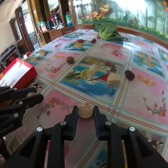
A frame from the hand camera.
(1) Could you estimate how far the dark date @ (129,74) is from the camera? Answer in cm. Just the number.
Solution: 15.2
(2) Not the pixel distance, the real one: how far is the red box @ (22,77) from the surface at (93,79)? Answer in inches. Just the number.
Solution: 7.2
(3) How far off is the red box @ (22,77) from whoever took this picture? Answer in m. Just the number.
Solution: 0.162
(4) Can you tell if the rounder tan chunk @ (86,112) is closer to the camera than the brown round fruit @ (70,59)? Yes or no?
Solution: yes
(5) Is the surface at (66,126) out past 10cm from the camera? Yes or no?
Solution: no
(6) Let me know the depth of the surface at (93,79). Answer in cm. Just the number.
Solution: 17.2
